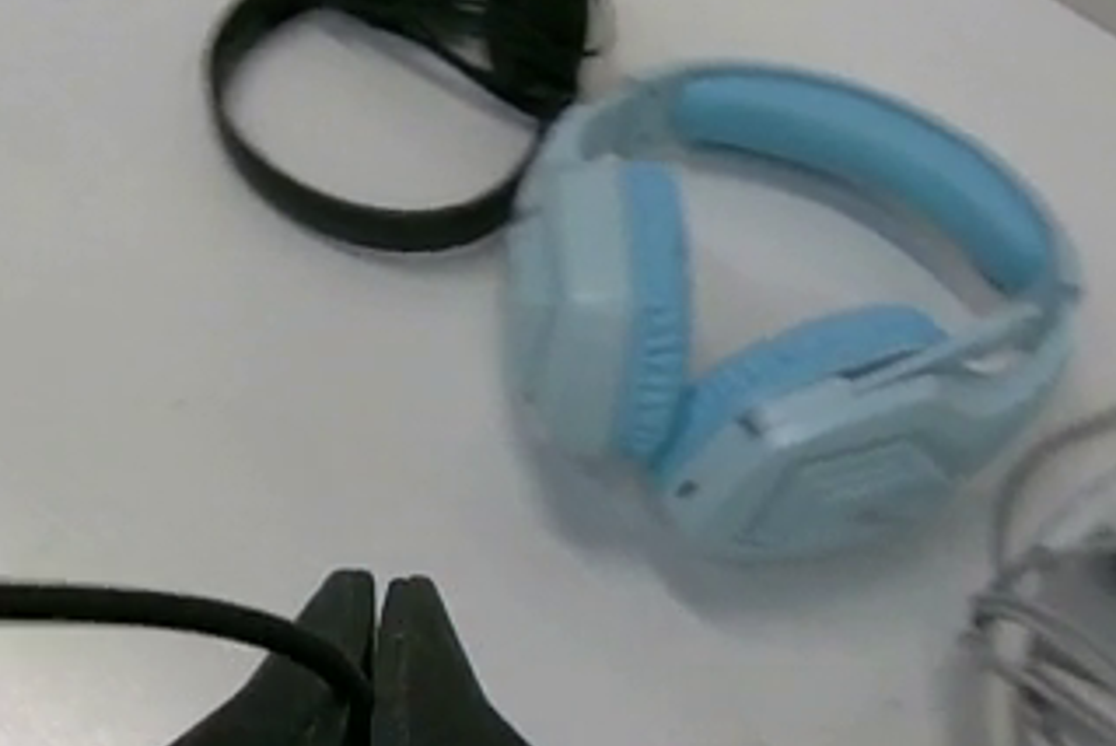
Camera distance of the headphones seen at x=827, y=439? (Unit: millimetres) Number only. 418
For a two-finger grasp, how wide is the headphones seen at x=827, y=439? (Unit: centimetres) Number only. 18.9
